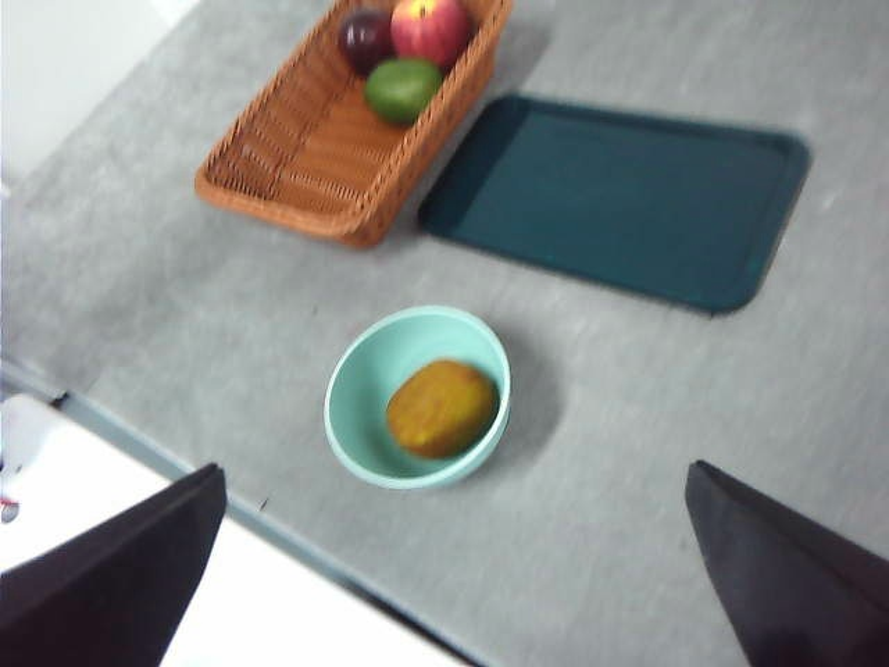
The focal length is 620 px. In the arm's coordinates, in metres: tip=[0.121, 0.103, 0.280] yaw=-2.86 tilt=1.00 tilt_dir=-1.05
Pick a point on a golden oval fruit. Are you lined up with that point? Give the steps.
Golden oval fruit: at (442, 406)
Where the gripper would land if it went straight down: (622, 650)
Offset right in the image: about -0.087 m
Offset up in the image: about 0.134 m
Image right, in the arm's axes = (cos(yaw), sin(yaw)) = (cos(-2.86), sin(-2.86)) = (-0.961, -0.278)
Image up, in the arm's axes = (-sin(yaw), cos(yaw)) = (0.278, -0.961)
Move = offset right * image right + offset up * image up = -0.087 * (-0.961, -0.278) + 0.134 * (0.278, -0.961) = (0.121, -0.105) m
Goal = tip + move = (0.121, 0.103) + (0.121, -0.105) = (0.242, -0.002) m
Length of the move = sqrt(0.121^2 + (-0.105)^2) = 0.160 m
Lined up (within 0.02 m)? 0.160 >= 0.02, so no
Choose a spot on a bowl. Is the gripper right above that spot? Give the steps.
Bowl: at (364, 377)
Where the gripper would land if it went straight down: (622, 650)
Offset right in the image: about -0.150 m
Offset up in the image: about 0.170 m
Image right, in the arm's axes = (cos(yaw), sin(yaw)) = (cos(-2.86), sin(-2.86)) = (-0.961, -0.278)
Image up, in the arm's axes = (-sin(yaw), cos(yaw)) = (0.278, -0.961)
Move = offset right * image right + offset up * image up = -0.150 * (-0.961, -0.278) + 0.170 * (0.278, -0.961) = (0.191, -0.122) m
Goal = tip + move = (0.121, 0.103) + (0.191, -0.122) = (0.312, -0.019) m
Length of the move = sqrt(0.191^2 + (-0.122)^2) = 0.227 m
Lined up (within 0.02 m)? 0.227 >= 0.02, so no
